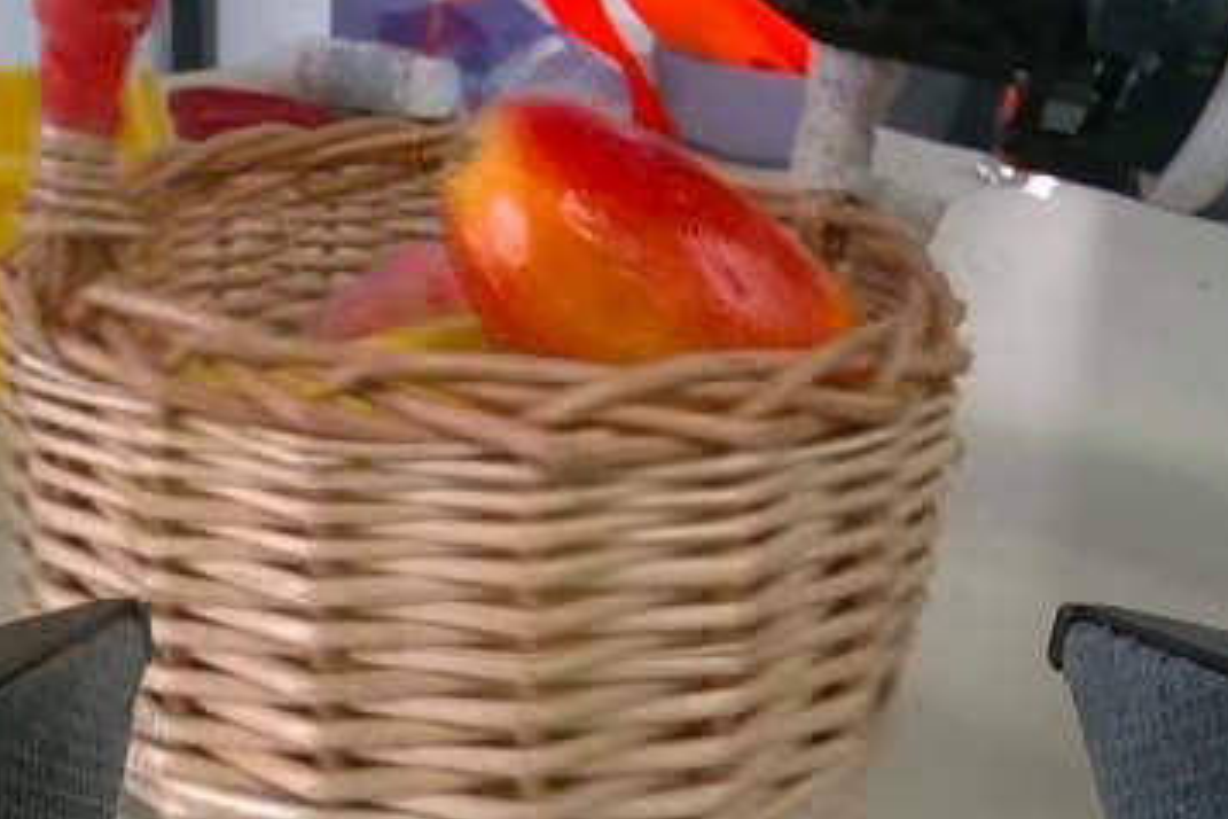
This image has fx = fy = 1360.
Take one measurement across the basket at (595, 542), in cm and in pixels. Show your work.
Actual size ~ 17.3 cm
Edges: (7, 439), (919, 599)
Apparent size = sqrt((919 - 7)**2 + (599 - 439)**2) = 926 px
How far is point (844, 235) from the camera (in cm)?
29.8
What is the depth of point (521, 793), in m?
0.23
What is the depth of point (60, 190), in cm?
22.6
